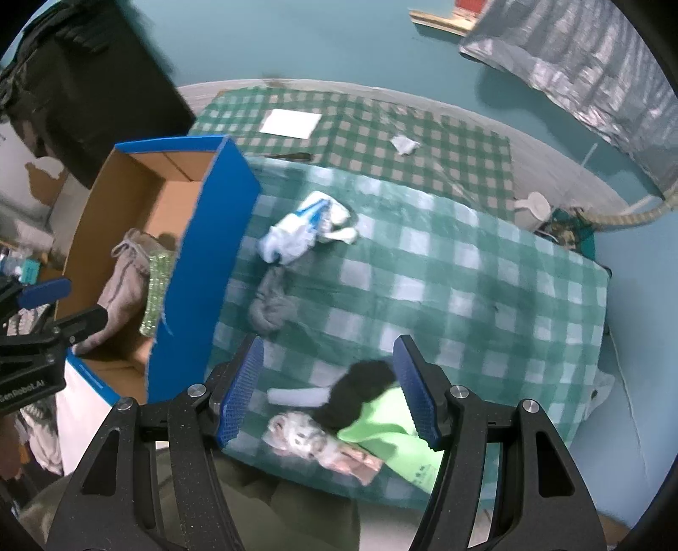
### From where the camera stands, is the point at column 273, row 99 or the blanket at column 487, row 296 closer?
Closer: the blanket at column 487, row 296

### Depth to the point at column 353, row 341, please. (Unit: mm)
The point at column 353, row 341 sits about 281 millimeters away.

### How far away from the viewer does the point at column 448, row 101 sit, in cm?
65 centimeters, roughly.

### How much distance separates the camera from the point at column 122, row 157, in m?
It's about 0.28 meters away.

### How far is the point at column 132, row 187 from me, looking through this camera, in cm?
Somewhere near 32 centimeters.

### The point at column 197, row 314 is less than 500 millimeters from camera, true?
Yep

